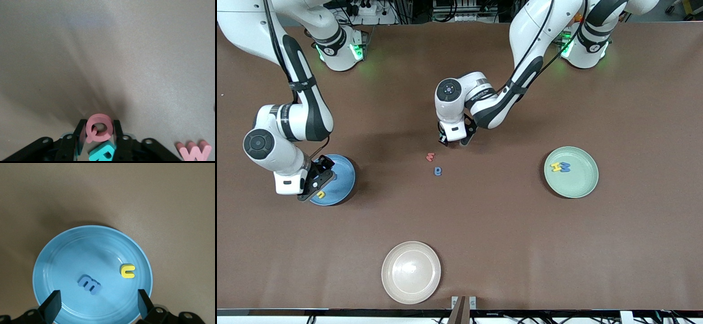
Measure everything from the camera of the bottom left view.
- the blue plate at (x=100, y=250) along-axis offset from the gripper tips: 65 mm.
